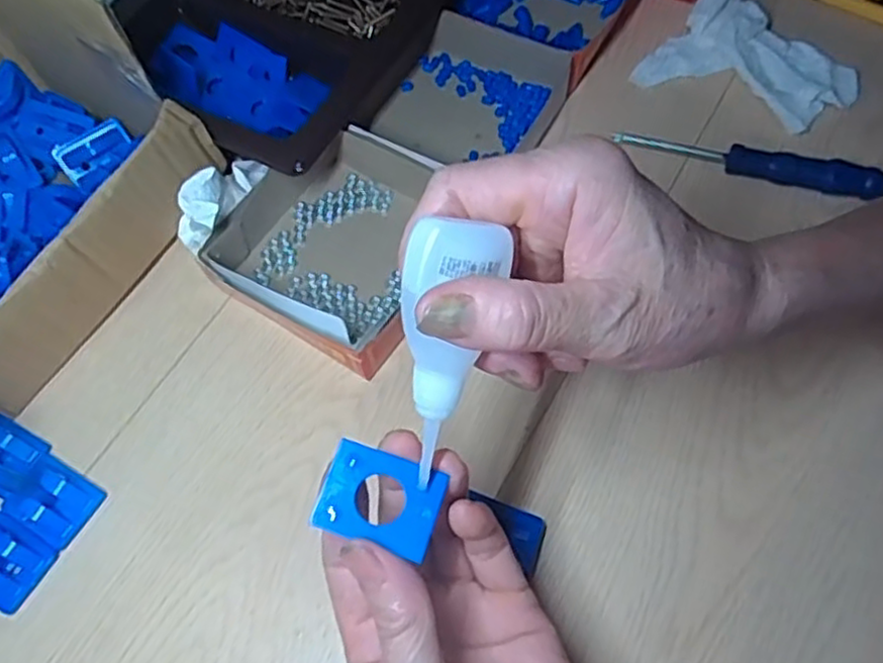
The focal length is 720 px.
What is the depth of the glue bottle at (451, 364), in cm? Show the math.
Opposite edges: (476, 221), (422, 489)
Actual span ~ 9.1 cm
Apparent span = sqrt((476 - 422)**2 + (489 - 221)**2) = 273 px
Distance = focal length * actual span / apparent span = 720 * 9.1 / 273 = 24.0 cm
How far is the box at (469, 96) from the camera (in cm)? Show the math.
Opposite edges: (405, 78), (548, 128)
Actual span ~ 9.9 cm
Apparent span = sqrt((548 - 405)**2 + (128 - 78)**2) = 151 px
Distance = focal length * actual span / apparent span = 720 * 9.9 / 151 = 47.2 cm
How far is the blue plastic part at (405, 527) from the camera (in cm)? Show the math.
Opposite edges: (323, 479), (436, 520)
Actual span ~ 4.3 cm
Apparent span = sqrt((436 - 323)**2 + (520 - 479)**2) = 120 px
Distance = focal length * actual span / apparent span = 720 * 4.3 / 120 = 25.8 cm
